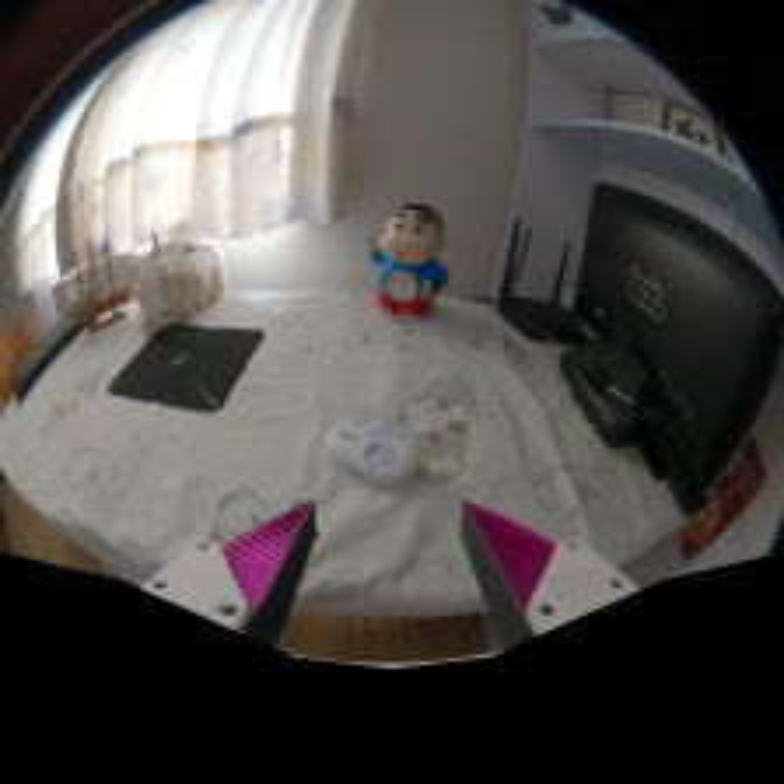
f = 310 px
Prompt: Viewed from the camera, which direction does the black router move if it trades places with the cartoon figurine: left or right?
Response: left

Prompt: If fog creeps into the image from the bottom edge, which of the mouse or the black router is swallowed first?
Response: the mouse

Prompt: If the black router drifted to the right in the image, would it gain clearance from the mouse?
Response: yes

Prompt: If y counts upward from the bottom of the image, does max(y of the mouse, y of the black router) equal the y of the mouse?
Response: no

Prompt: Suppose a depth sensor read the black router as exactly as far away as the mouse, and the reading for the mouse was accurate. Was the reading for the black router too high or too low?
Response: too low

